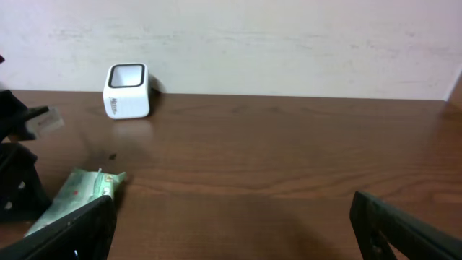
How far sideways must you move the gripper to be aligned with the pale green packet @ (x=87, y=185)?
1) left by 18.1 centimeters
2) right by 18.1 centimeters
1
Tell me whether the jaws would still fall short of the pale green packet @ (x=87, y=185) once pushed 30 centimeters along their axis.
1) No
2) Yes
1
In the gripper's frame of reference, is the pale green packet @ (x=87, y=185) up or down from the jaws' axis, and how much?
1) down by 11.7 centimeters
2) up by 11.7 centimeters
1
